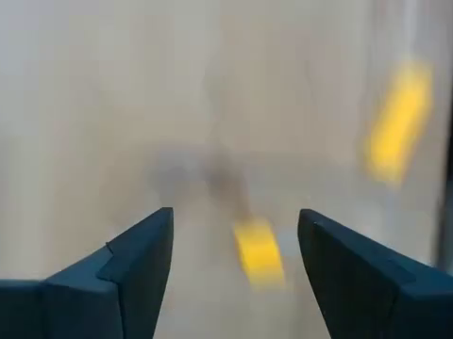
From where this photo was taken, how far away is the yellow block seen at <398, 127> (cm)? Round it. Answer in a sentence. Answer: Measured from the camera, the yellow block seen at <398, 127> is 29 centimeters away.
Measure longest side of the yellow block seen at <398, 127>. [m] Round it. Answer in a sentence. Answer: Lengthwise, the yellow block seen at <398, 127> comes in at around 0.12 meters.
